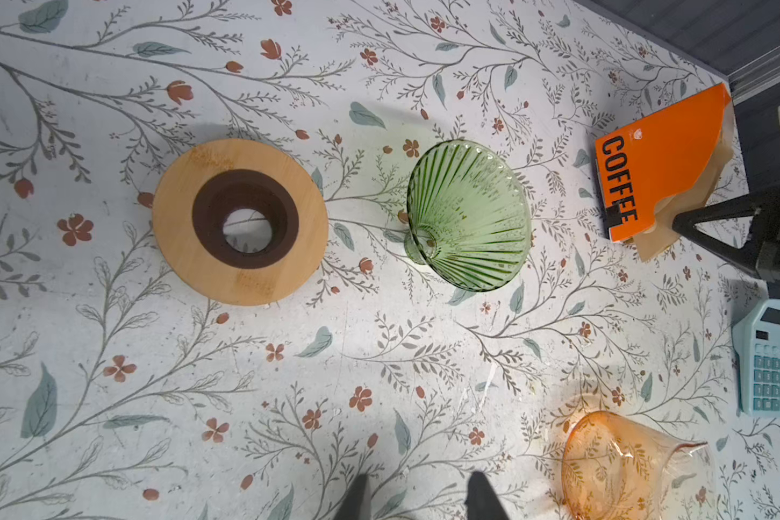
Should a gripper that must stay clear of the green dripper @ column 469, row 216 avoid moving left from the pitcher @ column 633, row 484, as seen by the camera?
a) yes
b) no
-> a)
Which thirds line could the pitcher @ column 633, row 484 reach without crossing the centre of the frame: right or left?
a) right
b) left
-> a)
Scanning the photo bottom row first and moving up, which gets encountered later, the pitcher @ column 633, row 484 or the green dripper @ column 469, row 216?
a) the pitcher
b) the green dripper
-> b)
